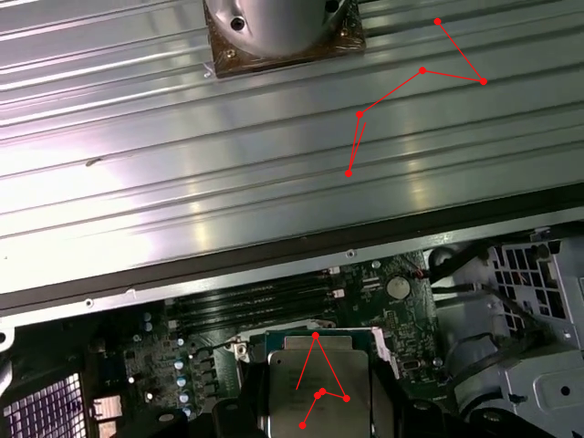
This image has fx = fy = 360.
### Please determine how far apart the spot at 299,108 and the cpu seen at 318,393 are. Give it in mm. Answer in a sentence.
It's about 297 millimetres.

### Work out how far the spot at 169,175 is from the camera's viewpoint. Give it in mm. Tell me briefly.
Estimated at 375 millimetres.

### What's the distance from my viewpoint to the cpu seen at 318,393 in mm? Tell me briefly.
Depth: 149 millimetres.

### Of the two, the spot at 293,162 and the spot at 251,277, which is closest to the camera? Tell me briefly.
The spot at 251,277, it seems.

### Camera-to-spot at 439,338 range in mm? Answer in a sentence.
The depth is 321 millimetres.

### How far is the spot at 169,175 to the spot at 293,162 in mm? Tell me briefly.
About 129 millimetres.

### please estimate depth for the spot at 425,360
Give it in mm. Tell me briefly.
Around 319 millimetres.

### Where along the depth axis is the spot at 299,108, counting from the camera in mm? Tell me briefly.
Approximately 376 millimetres.

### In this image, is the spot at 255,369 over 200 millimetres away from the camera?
No.

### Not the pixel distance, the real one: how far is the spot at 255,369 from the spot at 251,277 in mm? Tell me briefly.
About 51 millimetres apart.

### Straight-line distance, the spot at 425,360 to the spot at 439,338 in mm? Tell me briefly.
Estimated: 23 millimetres.

